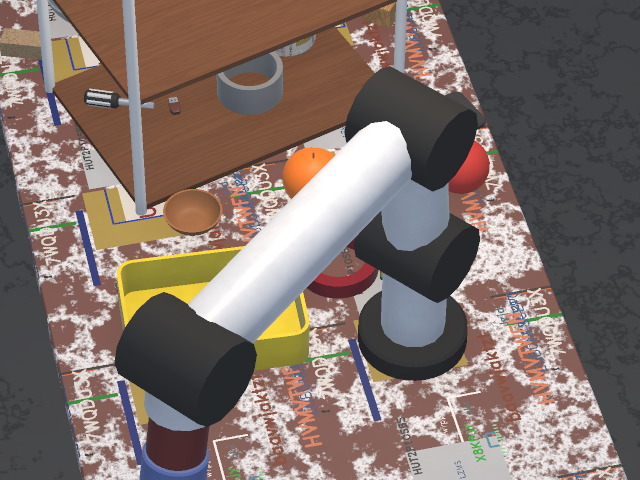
Prompt: Do you know how wide the bowl seen at (192, 211) is?
(1) 0.01 m (2) 0.02 m (3) 0.08 m (4) 0.04 m
Response: (3) 0.08 m

Prompt: depth of the box seen at (21, 44)
(1) 12.19 m (2) 6.84 m (3) 2.16 m (4) 3.84 m
Response: (4) 3.84 m

Prompt: Depth estimate for the roll of tape seen at (256, 94), please.
(1) 1.68 m (2) 2.51 m (3) 1.12 m (4) 3.75 m
Response: (4) 3.75 m

